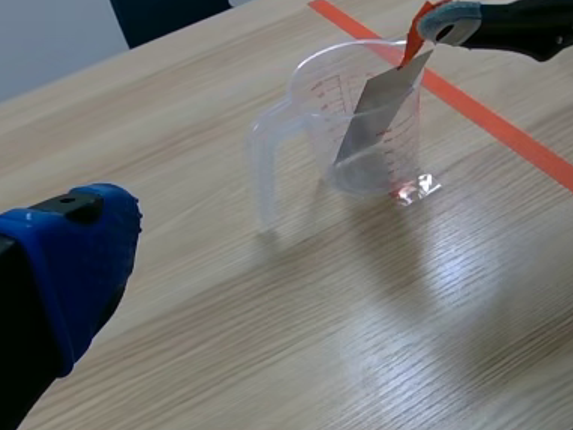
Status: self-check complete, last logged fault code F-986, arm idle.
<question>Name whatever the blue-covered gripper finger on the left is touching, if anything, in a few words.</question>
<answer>Nothing</answer>
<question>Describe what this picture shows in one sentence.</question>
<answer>A clear plastic measuring cup stands on a wood-grain table with a flat grey piece angled into it, a small shiny wrapper beside it, a strip of red tape behind, and a blue-covered gripper finger at the left.</answer>
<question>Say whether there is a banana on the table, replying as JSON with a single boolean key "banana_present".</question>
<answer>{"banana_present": false}</answer>
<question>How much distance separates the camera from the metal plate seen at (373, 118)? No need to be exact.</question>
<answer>Estimated at 365 mm.</answer>
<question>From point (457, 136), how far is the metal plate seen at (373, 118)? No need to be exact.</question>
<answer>They're about 126 mm apart.</answer>
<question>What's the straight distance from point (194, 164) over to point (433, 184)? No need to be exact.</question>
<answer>Estimated: 203 mm.</answer>
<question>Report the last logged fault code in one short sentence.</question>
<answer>The last logged fault code is F-986.</answer>
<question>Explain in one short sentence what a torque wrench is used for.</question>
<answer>A torque wrench is used to tighten a bolt or nut to a specific torque.</answer>
